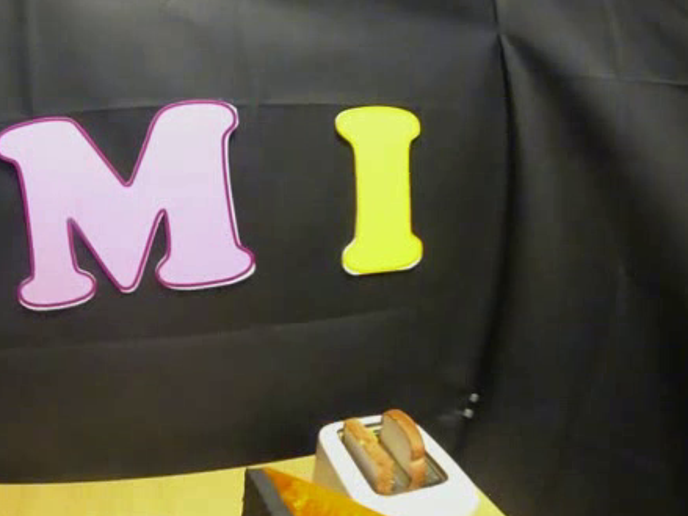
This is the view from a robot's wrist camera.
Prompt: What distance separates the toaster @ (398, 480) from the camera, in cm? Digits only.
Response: 48.9

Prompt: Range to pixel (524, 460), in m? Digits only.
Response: 1.023

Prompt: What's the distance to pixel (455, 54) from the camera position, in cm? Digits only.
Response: 95.9

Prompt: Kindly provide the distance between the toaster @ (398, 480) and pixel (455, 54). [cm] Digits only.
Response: 86.8

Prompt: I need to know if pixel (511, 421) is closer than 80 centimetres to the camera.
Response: nope

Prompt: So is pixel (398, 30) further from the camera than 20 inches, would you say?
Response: yep

